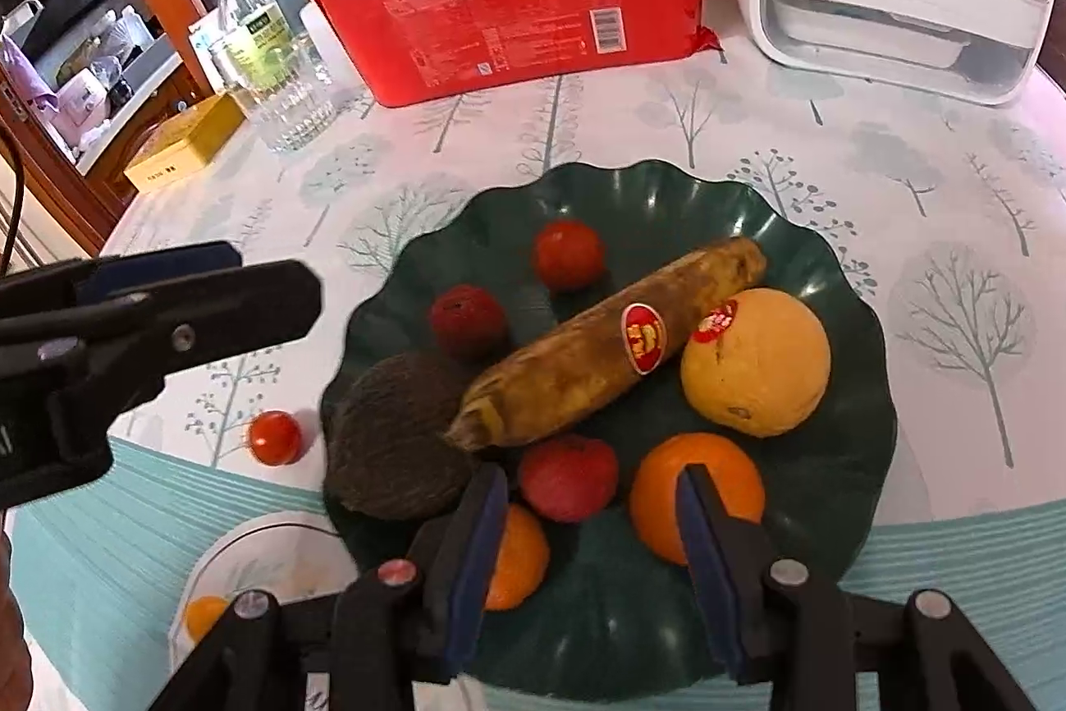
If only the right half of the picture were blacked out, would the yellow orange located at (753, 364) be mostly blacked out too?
Yes
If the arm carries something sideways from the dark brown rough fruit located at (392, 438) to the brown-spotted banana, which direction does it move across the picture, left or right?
Right
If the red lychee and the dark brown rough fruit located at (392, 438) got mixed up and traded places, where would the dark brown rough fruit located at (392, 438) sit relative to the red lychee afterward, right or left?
Right
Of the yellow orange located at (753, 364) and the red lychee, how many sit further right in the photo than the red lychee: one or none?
One
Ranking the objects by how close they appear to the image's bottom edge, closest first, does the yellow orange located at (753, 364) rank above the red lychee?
No
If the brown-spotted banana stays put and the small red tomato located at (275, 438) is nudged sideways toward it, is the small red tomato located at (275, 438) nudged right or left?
Right
